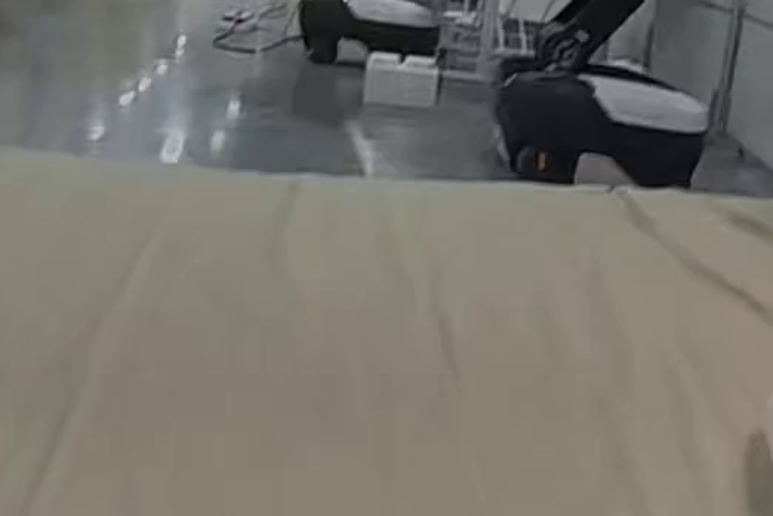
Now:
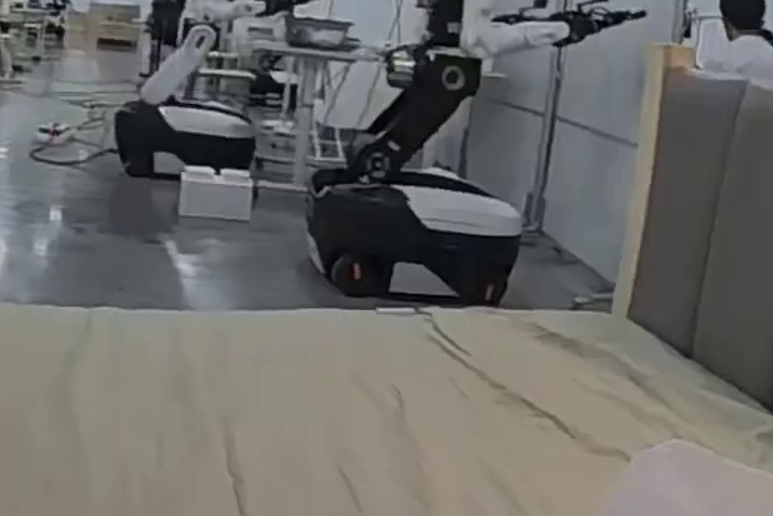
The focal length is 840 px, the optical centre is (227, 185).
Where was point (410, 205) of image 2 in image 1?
[597, 96]
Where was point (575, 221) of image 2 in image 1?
[760, 122]
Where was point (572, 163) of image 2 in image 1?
[758, 62]
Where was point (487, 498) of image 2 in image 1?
[682, 363]
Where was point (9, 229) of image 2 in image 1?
[190, 117]
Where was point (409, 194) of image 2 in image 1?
[595, 85]
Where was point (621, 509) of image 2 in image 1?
out of view
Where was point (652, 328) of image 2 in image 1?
out of view
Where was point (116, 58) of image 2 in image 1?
out of view
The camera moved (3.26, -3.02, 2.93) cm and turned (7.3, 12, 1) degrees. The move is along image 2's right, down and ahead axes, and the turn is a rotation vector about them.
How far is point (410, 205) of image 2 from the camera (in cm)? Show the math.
Same point in image 1: (597, 96)
Lens distortion: too large to triangulate
Estimated depth ≈ 260.5 cm
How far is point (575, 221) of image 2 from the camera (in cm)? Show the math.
Same point in image 1: (760, 122)
Lens distortion: too large to triangulate
Estimated depth ≈ 318.9 cm
